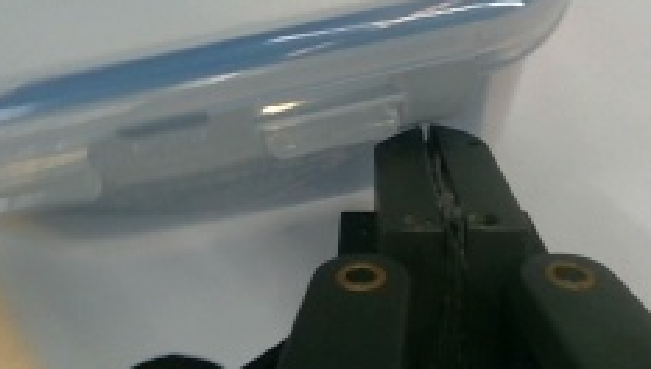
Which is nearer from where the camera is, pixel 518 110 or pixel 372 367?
pixel 372 367

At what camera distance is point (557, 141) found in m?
0.137

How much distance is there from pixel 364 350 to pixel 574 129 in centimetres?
9.7

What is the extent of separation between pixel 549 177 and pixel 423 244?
68 mm

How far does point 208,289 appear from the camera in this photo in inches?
5.55

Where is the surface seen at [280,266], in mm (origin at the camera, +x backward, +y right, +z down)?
(-140, -10, 18)

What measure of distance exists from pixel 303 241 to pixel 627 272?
0.232 feet

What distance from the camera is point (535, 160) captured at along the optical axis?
137 mm

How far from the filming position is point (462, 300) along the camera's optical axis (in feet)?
0.258

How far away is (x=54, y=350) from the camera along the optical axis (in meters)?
0.142

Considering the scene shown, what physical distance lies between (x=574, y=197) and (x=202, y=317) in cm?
8.7

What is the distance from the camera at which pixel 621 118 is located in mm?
136

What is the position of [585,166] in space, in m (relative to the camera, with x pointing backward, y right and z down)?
(-0.134, 0.059, -0.004)

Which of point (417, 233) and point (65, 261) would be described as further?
point (65, 261)

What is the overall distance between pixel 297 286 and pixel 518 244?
0.224 ft

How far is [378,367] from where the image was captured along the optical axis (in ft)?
0.196

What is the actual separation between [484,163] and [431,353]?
0.102 ft

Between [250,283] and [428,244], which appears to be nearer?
[428,244]

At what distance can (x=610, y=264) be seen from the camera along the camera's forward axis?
0.126 metres

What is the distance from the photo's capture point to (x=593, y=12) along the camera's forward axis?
5.77 inches

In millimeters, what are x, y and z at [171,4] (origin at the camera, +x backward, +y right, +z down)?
(-167, -42, -50)
